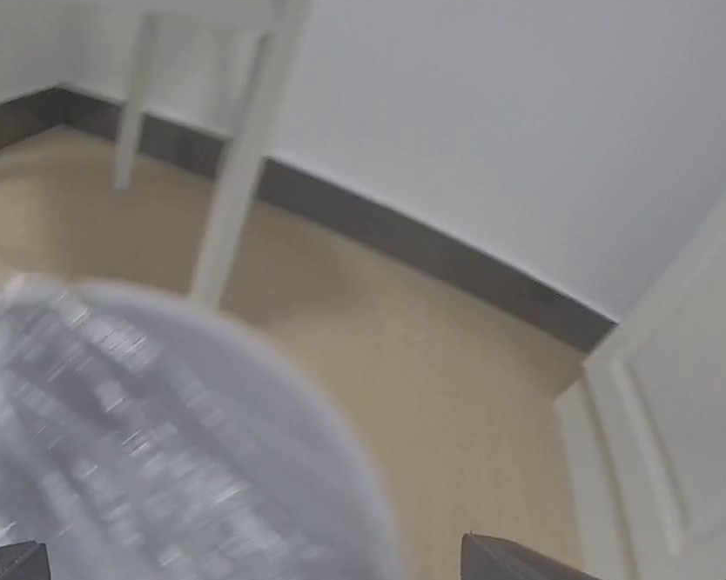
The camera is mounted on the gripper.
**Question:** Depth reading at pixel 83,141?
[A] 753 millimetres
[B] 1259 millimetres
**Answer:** [A] 753 millimetres

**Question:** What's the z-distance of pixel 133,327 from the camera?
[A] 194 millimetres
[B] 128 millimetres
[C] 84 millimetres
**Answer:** [A] 194 millimetres

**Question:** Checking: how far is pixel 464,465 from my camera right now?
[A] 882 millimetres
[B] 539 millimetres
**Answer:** [B] 539 millimetres

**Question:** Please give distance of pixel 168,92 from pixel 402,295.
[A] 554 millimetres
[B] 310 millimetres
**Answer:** [A] 554 millimetres

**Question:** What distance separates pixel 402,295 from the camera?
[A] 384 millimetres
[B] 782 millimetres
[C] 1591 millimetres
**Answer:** [B] 782 millimetres

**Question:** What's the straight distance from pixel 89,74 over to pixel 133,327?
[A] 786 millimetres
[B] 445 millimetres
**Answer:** [A] 786 millimetres

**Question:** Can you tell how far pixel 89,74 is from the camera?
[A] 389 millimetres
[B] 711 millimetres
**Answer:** [B] 711 millimetres

